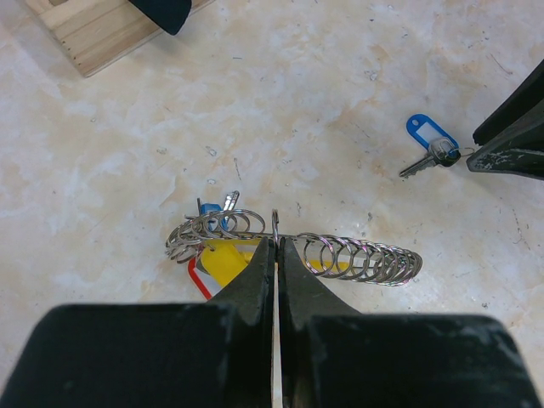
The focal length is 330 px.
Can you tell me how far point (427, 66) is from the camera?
29.3 centimetres

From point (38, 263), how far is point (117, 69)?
164 millimetres

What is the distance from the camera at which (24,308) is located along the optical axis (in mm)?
217

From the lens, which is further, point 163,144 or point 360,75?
point 360,75

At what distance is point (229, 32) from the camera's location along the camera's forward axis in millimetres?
293

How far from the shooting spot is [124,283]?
8.86 inches

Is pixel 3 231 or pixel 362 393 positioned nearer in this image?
pixel 362 393

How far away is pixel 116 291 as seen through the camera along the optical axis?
0.223m

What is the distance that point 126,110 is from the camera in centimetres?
26.4

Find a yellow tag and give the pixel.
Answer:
(224,259)

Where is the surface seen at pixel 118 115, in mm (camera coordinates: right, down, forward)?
(-126, -71, 263)

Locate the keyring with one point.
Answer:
[357, 257]

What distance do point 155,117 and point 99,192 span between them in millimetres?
73

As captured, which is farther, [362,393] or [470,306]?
[470,306]

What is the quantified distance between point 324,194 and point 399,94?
4.52 inches

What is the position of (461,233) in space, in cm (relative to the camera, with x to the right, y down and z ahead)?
(13.9, 2.2, 24.8)

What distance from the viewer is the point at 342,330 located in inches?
1.28

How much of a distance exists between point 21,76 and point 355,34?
28.7 cm

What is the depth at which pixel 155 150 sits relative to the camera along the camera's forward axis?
0.255m
